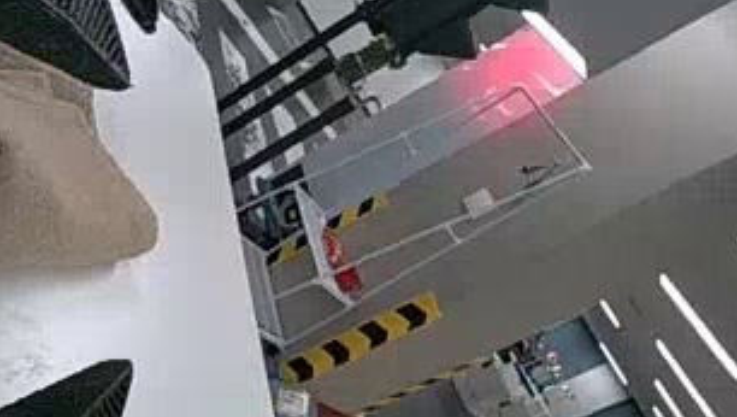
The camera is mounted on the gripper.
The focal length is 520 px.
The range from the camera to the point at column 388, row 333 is 228.9 centimetres.
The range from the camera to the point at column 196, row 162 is 71.1 centimetres.
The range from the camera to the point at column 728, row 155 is 202.8 centimetres.
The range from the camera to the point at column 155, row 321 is 46.3 centimetres.
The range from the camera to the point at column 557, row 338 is 1199.0 centimetres.
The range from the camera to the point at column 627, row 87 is 236.9 centimetres.
